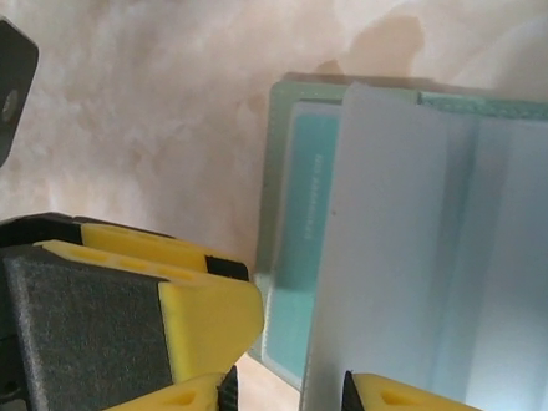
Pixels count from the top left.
Find the depth of pixel (387, 137). Answer in centimetres. Answer in a sentence. The camera is 9.4 cm from pixel (387, 137).
Camera distance of pixel (76, 270) (centimetres)? Answer in a sentence. It's about 11.6 cm away.
Depth-wise, pixel (66, 238) or pixel (496, 25): which comes first? Answer in a sentence. Pixel (496, 25) is in front.
From the camera's point of view, how much farther is pixel (75, 50) than pixel (534, 259) (centimetres)? Tell me briefly. Something like 19.7 cm.
How far is pixel (496, 25) to pixel (66, 238) (centimetres)? Tell me briefly. About 15.0 cm.
Estimate the distance between the camera and pixel (284, 298). Answer in centimetres. Tell me briefly. About 16.7 cm.
